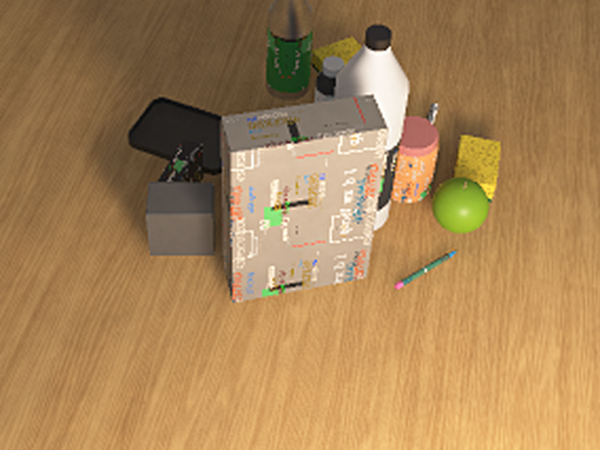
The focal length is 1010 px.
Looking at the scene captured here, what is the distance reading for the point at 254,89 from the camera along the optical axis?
4.985ft

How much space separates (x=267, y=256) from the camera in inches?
47.96

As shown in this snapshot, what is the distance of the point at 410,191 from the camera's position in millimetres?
1364

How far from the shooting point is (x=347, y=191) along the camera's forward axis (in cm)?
116.0

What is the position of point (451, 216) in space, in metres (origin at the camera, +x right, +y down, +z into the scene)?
(0.196, -0.012, 1.316)

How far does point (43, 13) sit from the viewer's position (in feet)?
5.287

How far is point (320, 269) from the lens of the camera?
126.6cm

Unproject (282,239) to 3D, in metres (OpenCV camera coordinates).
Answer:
(-0.021, 0.017, 1.200)

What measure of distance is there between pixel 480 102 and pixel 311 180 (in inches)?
19.30

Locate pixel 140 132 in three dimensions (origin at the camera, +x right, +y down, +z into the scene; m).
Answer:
(-0.230, -0.134, 1.449)

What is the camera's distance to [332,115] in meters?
1.104

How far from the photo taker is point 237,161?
1075mm

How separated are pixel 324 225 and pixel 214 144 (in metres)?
0.307

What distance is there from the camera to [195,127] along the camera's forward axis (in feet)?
4.788

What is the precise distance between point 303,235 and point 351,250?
0.259 feet
